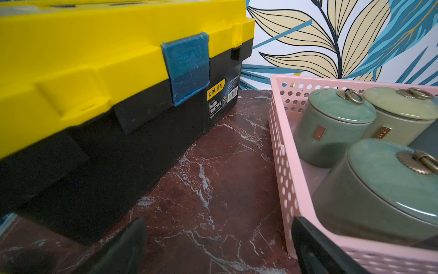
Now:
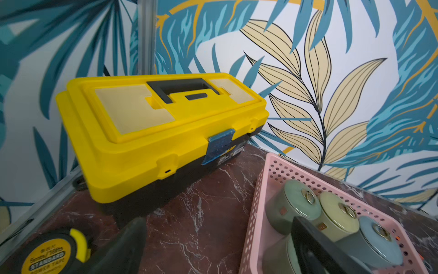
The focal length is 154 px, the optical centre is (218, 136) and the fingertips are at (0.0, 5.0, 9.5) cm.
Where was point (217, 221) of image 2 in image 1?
[232, 183]
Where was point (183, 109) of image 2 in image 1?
[95, 8]
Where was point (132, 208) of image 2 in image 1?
[76, 208]
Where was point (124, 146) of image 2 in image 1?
out of view
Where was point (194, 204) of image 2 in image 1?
[194, 175]
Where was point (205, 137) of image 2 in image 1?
[154, 43]
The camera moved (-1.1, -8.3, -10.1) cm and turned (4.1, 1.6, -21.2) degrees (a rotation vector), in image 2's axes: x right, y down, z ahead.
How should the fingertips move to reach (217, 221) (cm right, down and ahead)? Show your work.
Match in image 1: (232, 183)
Lens distortion: small, but non-square pixels can throw off triangulation
Depth by eye ≈ 31.5 cm
Right of the camera ≈ -0.2 cm
Down from the camera ≈ 16.4 cm
Offset = (right, down, depth) − fingertips = (-0.2, 16.4, 31.5) − (0.0, 5.0, 9.5) = (-0.2, 11.4, 22.0) cm
Would closing now pinch that exact spot? no
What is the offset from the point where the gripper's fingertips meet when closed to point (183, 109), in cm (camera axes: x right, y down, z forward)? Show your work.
Match in image 1: (95, 8)
Lens distortion: small
With the camera's turn undone = (95, 8) rotated by (-4.1, -1.6, 21.2) degrees = (147, -11)
Shift in y = -11 − 109 = -120 px
Pixels from centre = -11 − 136 = -147 px
Depth = (focal length × move down − pixels from centre × move ahead) ÷ shift = (154 × (-8.3) − (-147) × (-10.1)) ÷ (-120) = (-1278.2 − 1484.7) ÷ (-120) = -2762.9 ÷ (-120) = 23.0 cm
Right of the camera ≈ -5.3 cm
Down from the camera ≈ -3.8 cm
Offset = (right, down, depth) − fingertips = (-5.3, -3.8, 23.0) − (0.0, 5.0, 9.5) = (-5.3, -8.8, 13.5) cm
Would closing now pinch that exact spot? no
